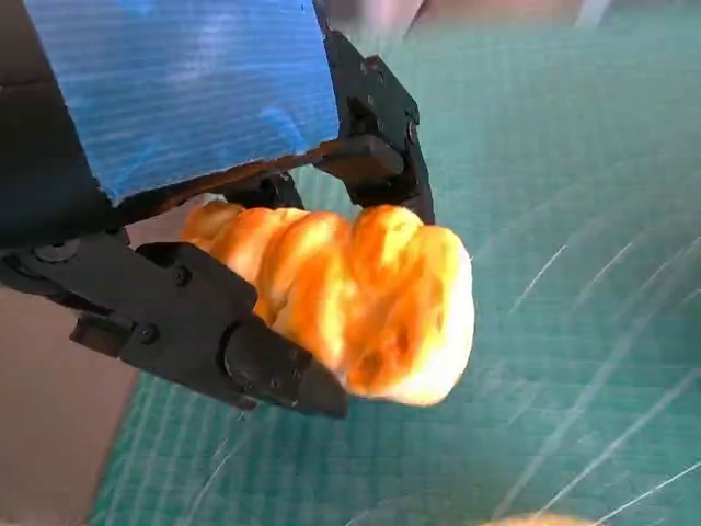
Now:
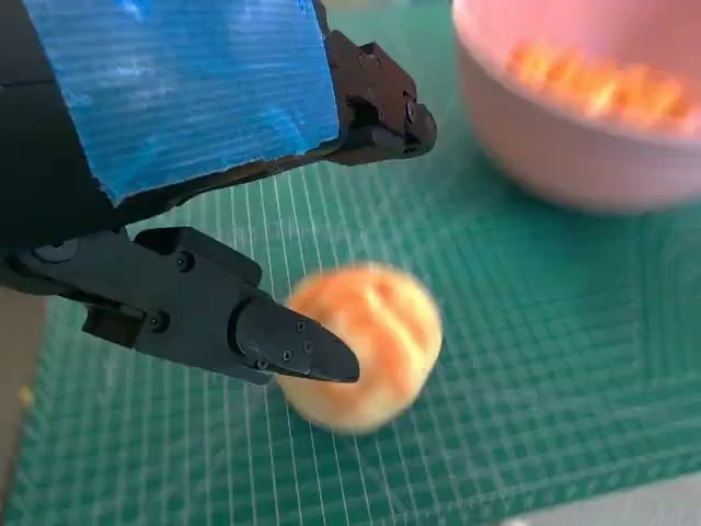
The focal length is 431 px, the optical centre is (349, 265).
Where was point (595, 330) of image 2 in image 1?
out of view
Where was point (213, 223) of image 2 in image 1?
hidden
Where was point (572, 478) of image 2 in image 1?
out of view
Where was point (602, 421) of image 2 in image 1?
out of view
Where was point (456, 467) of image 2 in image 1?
out of view
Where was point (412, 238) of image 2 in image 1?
[656, 446]
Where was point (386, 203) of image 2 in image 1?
[611, 365]
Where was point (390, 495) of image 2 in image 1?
out of view
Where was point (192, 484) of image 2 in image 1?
out of view
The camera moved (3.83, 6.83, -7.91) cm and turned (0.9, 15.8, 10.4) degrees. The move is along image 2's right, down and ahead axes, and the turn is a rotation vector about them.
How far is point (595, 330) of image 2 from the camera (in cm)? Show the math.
In image 1: out of view, so can't triangulate
Depth ~ 22.6 cm
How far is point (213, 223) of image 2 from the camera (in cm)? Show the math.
In image 1: hidden, so can't triangulate
Depth ~ 26.9 cm
